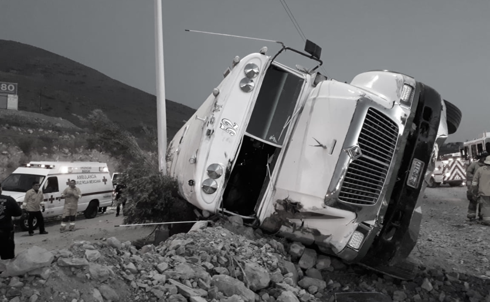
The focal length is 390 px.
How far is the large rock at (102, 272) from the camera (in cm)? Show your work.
Edges: (87, 268), (114, 274)
Physical span ≈ 18.5 cm
Apparent span = √((114 - 87)² + (274 - 268)²) = 28 px
Depth = focal length · physical span / apparent span = 390 · 18.5 / 28 = 257.7 cm
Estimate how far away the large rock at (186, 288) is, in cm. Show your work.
Edges: (167, 280), (207, 294)
Physical span ≈ 30.0 cm
Apparent span = √((207 - 167)² + (294 - 280)²) = 42 px
Depth = focal length · physical span / apparent span = 390 · 30.0 / 42 = 278.6 cm
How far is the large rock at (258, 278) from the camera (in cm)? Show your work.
Edges: (255, 263), (255, 291)
Physical span ≈ 24.7 cm
Apparent span = 291 - 263 = 28 px
Depth = focal length · physical span / apparent span = 390 · 24.7 / 28 = 344.0 cm
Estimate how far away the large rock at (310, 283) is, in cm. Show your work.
Edges: (298, 282), (326, 285)
Physical span ≈ 28.3 cm
Apparent span = √((326 - 298)² + (285 - 282)²) = 28 px
Depth = focal length · physical span / apparent span = 390 · 28.3 / 28 = 394.2 cm
